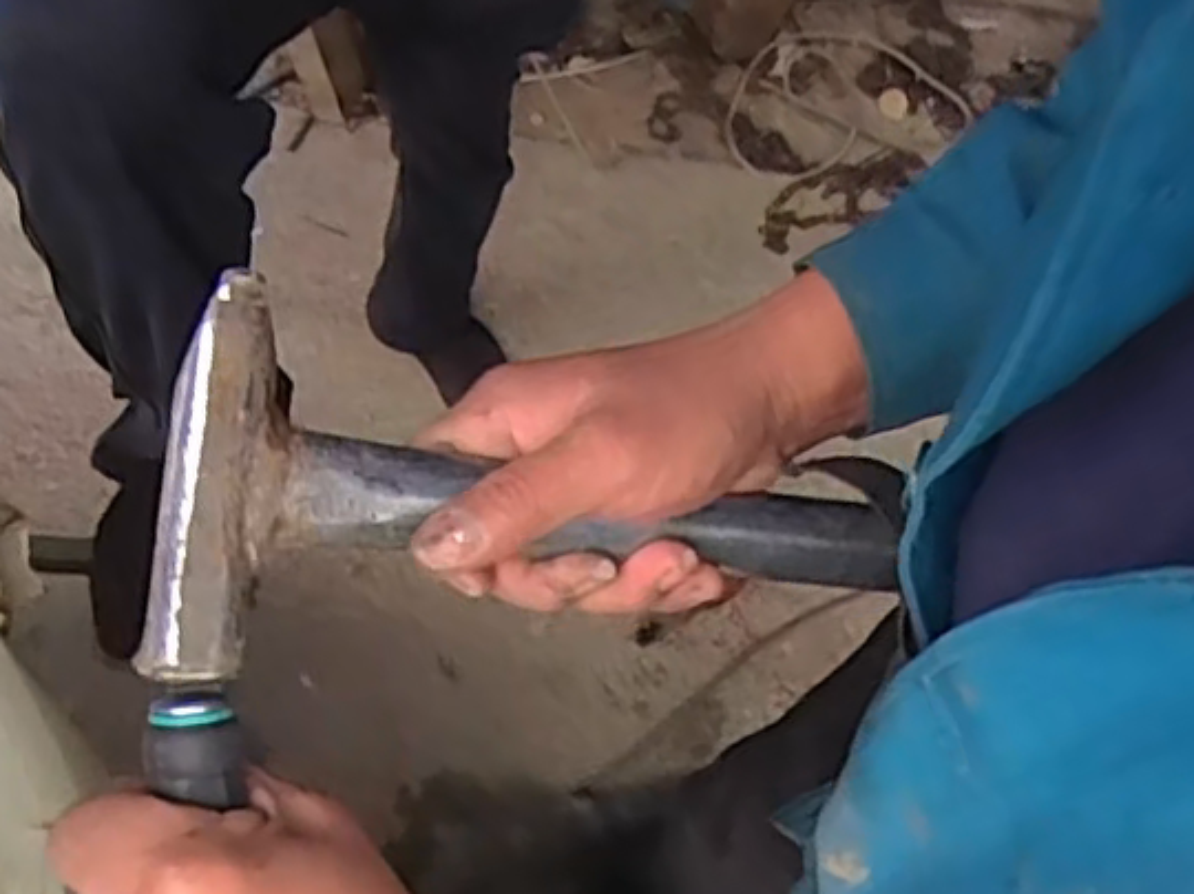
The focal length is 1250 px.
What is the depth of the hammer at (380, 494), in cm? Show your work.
Edge pixels: (191, 340), (893, 590)
Real size parallel to the image plane: about 25.3 cm
Size in pixels = sqrt((893 - 191)^2 + (590 - 340)^2) = 745 px
Distance = focal length * real size / size in pixels = 1250 * 25.3 / 745 = 42.4 cm
